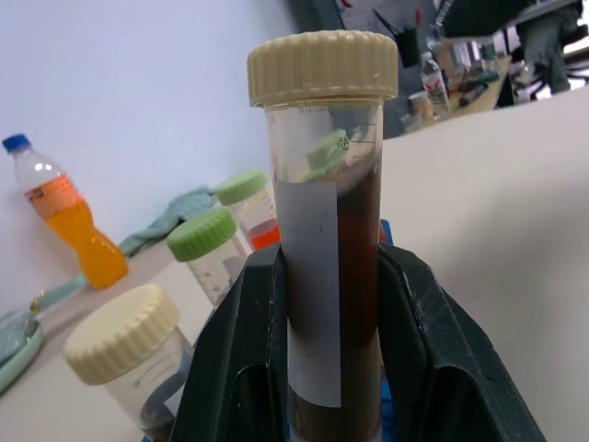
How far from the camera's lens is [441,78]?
1.28 metres

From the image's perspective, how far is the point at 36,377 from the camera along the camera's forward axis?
15.11 inches

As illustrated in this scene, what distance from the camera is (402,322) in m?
0.07

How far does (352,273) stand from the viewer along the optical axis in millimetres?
79

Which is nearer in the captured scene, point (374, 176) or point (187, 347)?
point (374, 176)

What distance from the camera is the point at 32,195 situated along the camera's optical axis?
501mm

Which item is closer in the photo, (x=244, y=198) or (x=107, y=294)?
(x=244, y=198)

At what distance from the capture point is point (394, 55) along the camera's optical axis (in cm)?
7.3

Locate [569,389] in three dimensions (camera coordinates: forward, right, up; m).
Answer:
(0.155, 0.118, -0.072)

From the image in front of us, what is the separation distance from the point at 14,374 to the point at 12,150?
0.30 meters

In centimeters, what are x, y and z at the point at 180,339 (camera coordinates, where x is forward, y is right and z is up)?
(12.2, -3.8, -3.9)

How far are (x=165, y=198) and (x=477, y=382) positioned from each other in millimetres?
760

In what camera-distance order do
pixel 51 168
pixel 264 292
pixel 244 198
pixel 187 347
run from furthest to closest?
1. pixel 51 168
2. pixel 244 198
3. pixel 187 347
4. pixel 264 292

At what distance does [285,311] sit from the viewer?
8.3 cm

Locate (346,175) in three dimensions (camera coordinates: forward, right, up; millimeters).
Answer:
(74, 11, 10)

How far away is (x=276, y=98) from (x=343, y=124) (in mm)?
14

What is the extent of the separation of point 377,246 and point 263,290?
1.15 inches

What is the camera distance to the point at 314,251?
7.9 cm

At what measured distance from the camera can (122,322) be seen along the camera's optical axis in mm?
111

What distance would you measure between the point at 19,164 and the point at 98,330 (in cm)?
51.4

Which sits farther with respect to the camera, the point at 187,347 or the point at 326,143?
the point at 187,347

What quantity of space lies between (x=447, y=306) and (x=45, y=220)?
593 millimetres

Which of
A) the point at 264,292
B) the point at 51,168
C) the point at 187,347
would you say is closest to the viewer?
the point at 264,292
